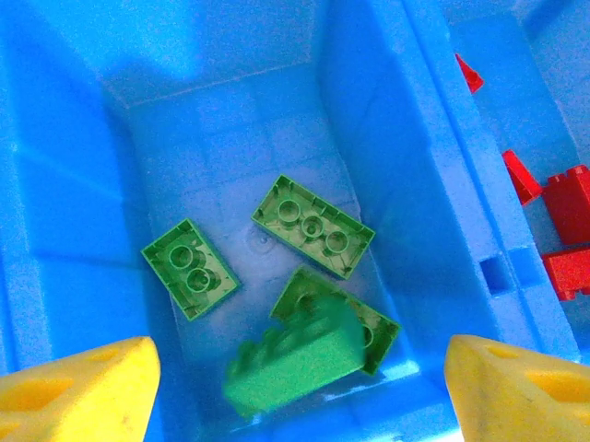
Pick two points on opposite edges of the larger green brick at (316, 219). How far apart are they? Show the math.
Actual size ≈ 3.0 cm
Endpoints: (298, 249), (327, 203)
Size in pixels = √((327 - 298)² + (249 - 203)²) = 54 px
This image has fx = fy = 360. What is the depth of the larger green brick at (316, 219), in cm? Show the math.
Distance from the camera = focal length × actual size / size in pixels = 360 × 3.0 / 54 = 20.0 cm
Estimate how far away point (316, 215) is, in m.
0.194
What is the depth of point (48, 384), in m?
0.072
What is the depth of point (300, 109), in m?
0.233
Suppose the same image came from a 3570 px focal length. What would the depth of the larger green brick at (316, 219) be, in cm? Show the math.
Distance from the camera = focal length × actual size / size in pixels = 3570 × 3.0 / 54 = 198.3 cm
